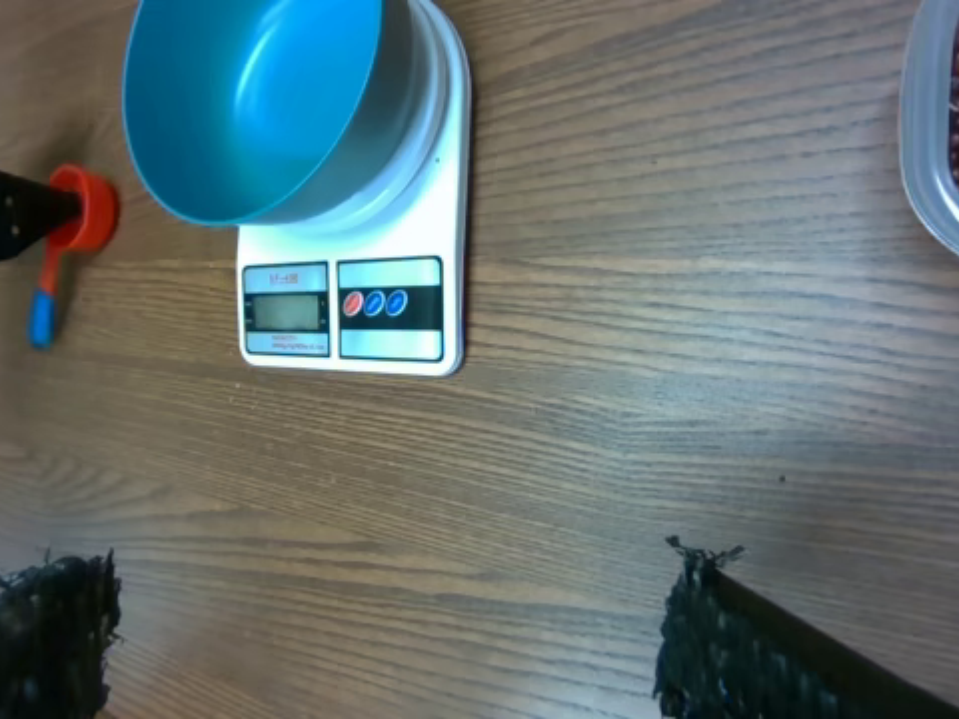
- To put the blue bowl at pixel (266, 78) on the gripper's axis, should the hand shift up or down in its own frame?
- up
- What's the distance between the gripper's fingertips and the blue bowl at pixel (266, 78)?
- approximately 35.0 cm
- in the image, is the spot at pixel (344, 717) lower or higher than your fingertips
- lower
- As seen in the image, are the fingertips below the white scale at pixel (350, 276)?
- yes
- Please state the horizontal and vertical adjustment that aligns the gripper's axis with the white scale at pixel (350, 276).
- 2.7 cm left, 3.9 cm down
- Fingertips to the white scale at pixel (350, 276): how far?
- approximately 28.1 cm
